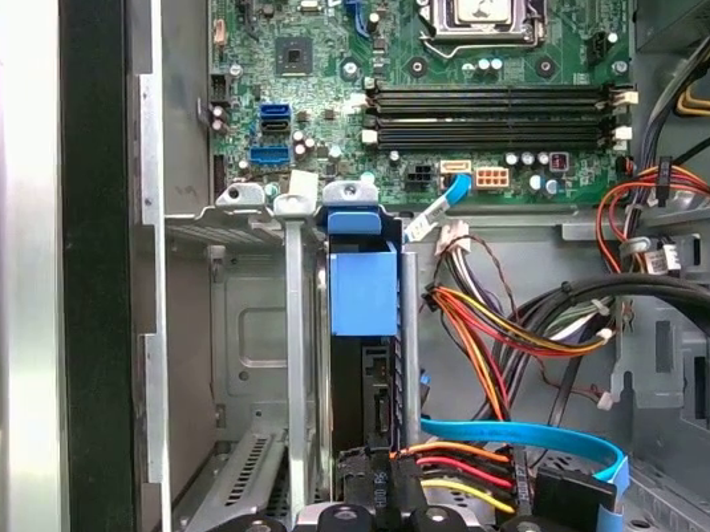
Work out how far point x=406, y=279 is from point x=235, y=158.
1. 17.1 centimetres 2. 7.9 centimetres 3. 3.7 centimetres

1. 17.1 centimetres

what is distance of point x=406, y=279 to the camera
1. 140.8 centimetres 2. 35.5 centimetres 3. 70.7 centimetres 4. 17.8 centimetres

4. 17.8 centimetres

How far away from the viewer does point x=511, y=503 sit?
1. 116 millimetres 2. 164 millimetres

2. 164 millimetres

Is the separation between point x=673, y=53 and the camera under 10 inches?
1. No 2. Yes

1. No

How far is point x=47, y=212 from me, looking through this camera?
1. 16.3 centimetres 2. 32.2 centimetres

2. 32.2 centimetres

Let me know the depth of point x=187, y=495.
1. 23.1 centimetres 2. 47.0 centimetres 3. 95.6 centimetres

1. 23.1 centimetres

